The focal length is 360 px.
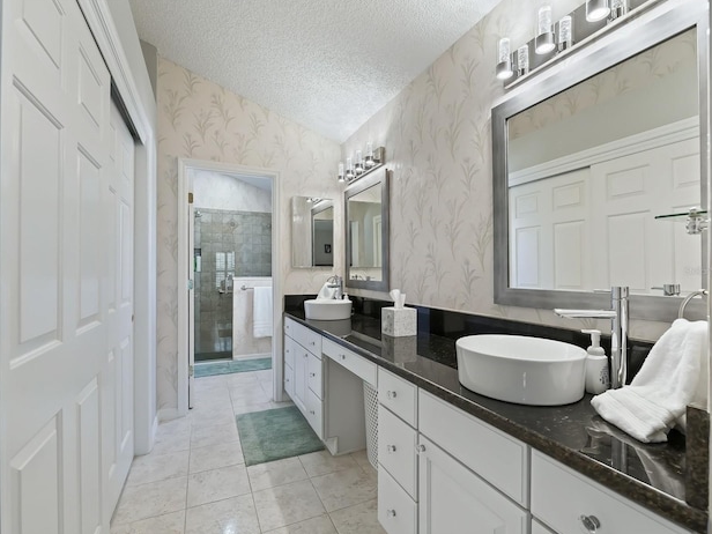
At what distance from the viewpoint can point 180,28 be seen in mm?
2259

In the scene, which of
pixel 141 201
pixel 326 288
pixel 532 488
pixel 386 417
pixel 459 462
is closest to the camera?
pixel 532 488

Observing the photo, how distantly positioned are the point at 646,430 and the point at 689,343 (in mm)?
199

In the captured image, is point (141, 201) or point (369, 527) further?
point (141, 201)

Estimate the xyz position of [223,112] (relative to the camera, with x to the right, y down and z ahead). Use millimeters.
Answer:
(-1050, -1225, 2861)

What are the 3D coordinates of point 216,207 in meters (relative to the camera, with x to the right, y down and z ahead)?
(-1.80, -0.77, 4.66)

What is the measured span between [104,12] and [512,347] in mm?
1786

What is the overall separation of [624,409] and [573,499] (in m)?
0.24

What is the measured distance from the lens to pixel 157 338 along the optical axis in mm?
2646

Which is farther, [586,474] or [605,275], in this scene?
[605,275]

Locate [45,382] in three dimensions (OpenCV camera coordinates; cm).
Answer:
(-72, 27, 83)

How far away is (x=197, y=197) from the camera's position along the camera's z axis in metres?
4.53

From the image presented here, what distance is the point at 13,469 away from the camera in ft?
2.26

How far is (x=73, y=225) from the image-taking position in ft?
3.21

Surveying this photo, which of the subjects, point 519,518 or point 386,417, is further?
point 386,417

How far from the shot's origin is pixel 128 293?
6.61ft

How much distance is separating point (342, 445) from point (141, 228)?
1.83m

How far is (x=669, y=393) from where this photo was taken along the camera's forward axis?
0.74 metres

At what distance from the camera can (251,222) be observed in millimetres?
4856

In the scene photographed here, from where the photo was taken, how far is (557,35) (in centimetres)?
128

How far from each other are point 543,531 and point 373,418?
1.34 metres

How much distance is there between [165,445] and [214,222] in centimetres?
296

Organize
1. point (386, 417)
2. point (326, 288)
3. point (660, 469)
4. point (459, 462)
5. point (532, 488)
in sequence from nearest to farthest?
point (660, 469), point (532, 488), point (459, 462), point (386, 417), point (326, 288)
